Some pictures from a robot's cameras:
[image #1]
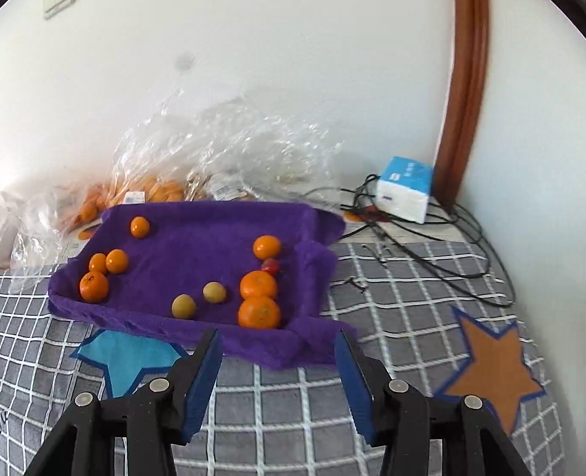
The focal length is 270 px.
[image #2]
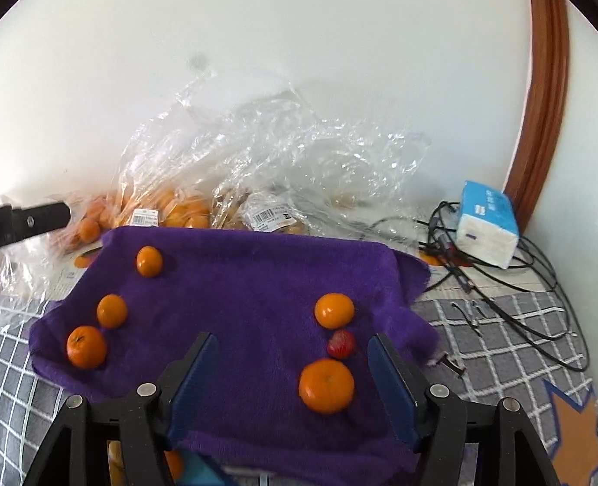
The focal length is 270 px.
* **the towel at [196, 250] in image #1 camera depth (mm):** 347
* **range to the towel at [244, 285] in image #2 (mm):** 265
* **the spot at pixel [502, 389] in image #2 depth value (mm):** 163
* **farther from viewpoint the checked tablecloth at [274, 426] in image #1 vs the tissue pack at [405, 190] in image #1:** tissue pack
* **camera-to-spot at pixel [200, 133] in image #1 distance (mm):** 428
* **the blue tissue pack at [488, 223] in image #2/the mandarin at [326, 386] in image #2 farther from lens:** blue tissue pack
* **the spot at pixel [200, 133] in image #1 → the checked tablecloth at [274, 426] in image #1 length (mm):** 452
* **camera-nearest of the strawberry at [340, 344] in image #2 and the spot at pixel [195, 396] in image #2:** spot at pixel [195, 396] in image #2
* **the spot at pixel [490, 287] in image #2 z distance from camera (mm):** 267
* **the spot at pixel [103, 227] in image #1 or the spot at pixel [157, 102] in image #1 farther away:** spot at pixel [157, 102] in image #1
